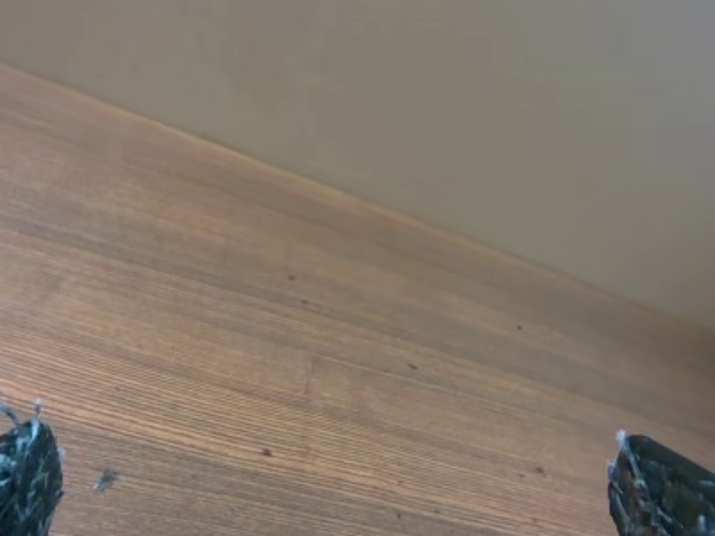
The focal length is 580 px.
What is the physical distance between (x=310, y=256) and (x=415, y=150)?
0.201 meters

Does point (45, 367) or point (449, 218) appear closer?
point (45, 367)

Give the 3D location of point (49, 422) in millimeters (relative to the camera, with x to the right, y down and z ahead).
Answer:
(-143, 72, 266)

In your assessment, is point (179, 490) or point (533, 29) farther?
point (533, 29)

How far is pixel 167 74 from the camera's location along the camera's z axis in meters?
0.559

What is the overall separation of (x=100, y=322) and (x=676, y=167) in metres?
0.612

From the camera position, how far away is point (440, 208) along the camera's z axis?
2.153 feet

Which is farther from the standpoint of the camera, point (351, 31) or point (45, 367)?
point (351, 31)

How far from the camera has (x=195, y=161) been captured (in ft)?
1.771

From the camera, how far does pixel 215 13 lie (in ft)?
1.748

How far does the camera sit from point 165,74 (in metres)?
0.559

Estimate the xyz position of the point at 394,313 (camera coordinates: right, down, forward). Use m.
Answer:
(0.029, 0.037, 0.474)

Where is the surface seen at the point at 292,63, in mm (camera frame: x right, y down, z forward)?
(-64, -201, 561)

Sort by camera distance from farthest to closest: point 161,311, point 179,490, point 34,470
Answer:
point 161,311
point 179,490
point 34,470

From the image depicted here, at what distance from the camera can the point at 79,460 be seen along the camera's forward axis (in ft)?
0.849

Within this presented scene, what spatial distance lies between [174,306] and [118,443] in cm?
11.1

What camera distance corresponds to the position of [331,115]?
1.944ft

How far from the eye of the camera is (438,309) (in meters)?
0.509

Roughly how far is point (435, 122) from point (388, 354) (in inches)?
11.21

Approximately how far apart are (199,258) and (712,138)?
0.561 m

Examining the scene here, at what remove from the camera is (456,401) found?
41.5 cm

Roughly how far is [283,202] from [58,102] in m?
0.224

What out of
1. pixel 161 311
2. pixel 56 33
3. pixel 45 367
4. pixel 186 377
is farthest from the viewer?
pixel 56 33
